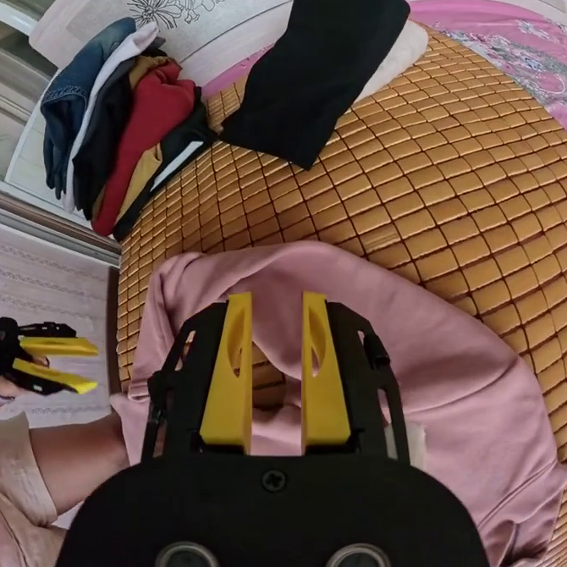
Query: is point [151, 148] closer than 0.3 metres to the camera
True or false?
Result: false
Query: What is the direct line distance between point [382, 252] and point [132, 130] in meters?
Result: Estimated: 0.446 metres.
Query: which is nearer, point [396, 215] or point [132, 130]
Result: Point [396, 215] is nearer.
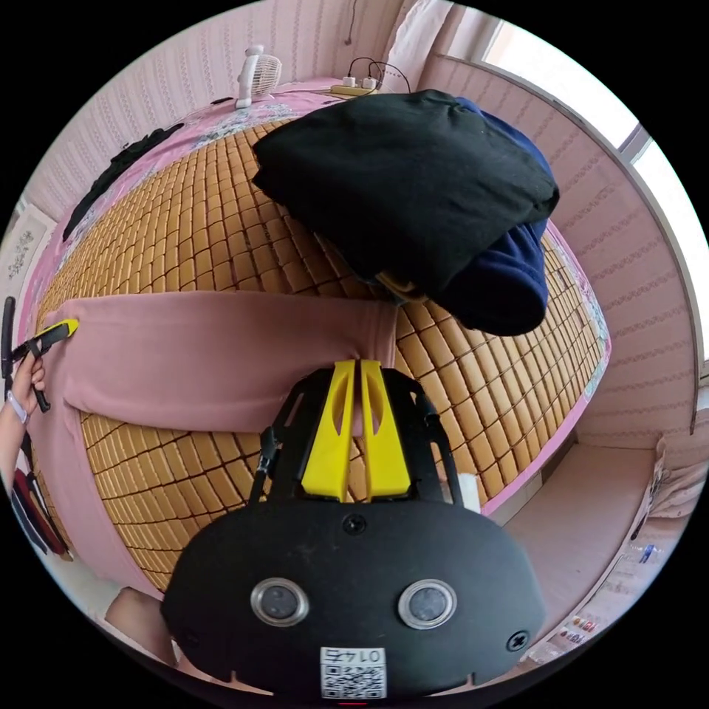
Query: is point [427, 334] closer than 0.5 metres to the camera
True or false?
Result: true
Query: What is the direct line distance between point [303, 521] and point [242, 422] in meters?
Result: Estimated: 0.169 metres.
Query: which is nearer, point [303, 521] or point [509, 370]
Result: Point [303, 521] is nearer.
